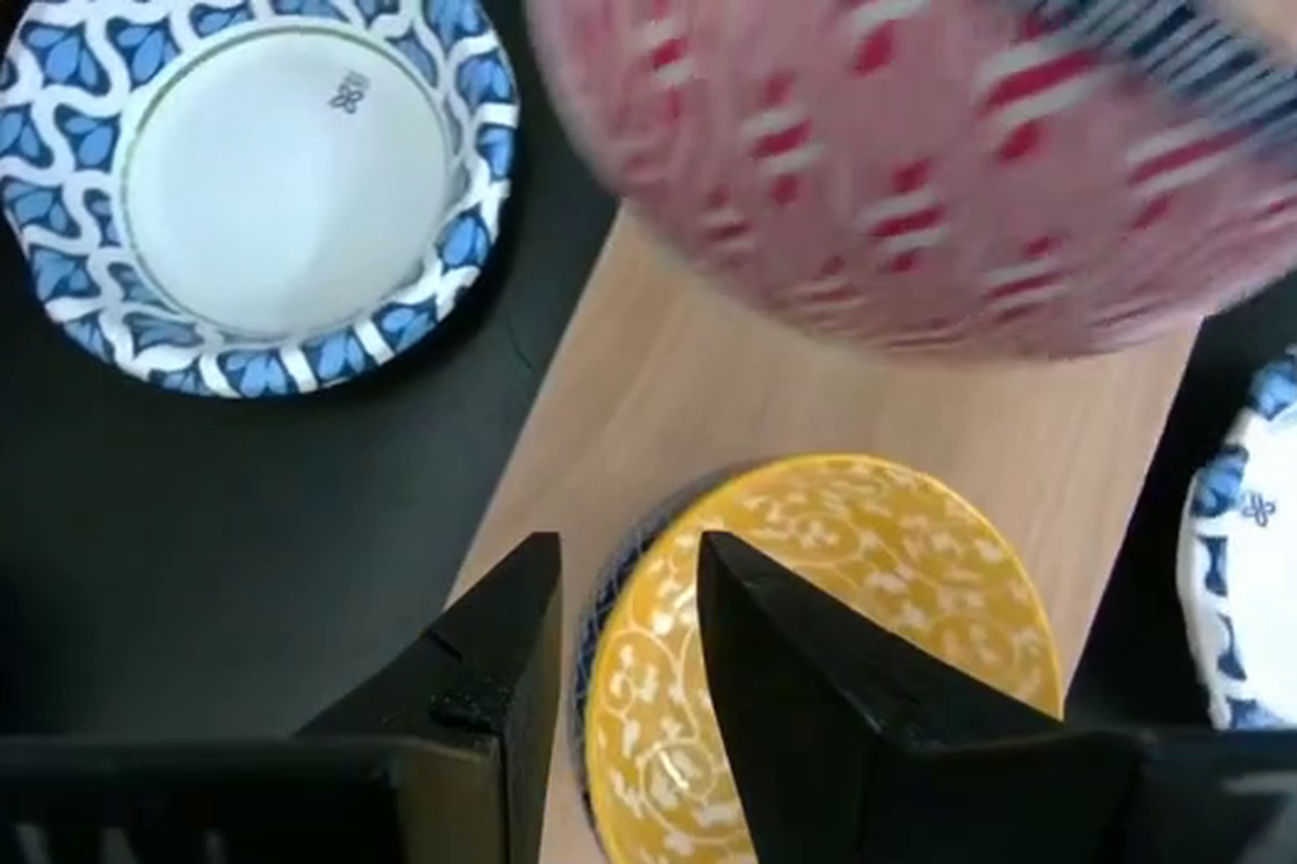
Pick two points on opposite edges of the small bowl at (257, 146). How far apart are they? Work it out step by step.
Actual size ≈ 17.4 cm
Edge pixels: (1, 198), (505, 198)
Apparent size = 505 − 1 = 504 px
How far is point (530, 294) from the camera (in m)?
0.31
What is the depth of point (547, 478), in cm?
26.3
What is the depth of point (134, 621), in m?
0.30
